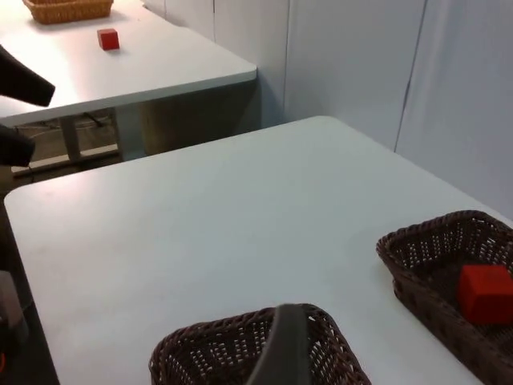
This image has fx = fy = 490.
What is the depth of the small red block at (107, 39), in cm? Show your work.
Physical size ≈ 5.9 cm
Endpoints: (107, 29), (109, 50)
Apparent size = √((109 − 107)² + (50 − 29)²) = 21 px
Depth = focal length × physical size / apparent size = 490 × 5.9 / 21 = 137.7 cm
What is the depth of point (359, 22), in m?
0.953
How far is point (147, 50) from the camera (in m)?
1.453
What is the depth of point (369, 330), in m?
0.595
